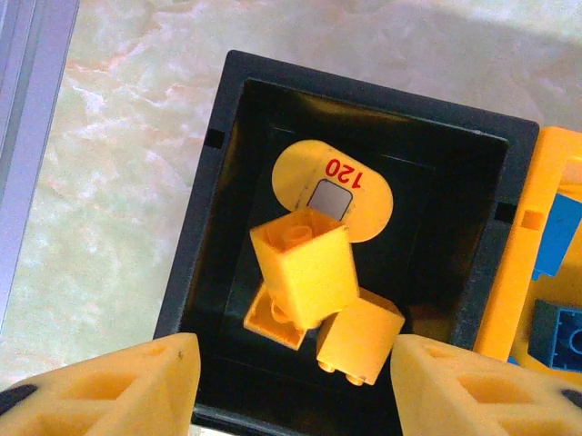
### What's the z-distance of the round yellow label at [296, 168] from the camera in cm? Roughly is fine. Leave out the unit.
18

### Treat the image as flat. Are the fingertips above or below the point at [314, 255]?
below

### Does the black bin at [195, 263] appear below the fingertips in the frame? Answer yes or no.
no

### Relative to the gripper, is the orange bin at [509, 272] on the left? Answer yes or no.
no

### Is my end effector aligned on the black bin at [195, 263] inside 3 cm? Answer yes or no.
no

